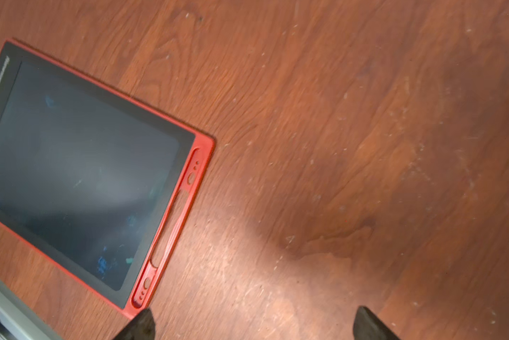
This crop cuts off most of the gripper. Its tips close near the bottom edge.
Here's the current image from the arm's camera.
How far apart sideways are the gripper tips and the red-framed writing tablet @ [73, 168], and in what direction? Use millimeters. 151 millimeters left, approximately.
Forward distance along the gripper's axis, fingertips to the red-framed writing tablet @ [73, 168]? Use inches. Around 5 inches forward.
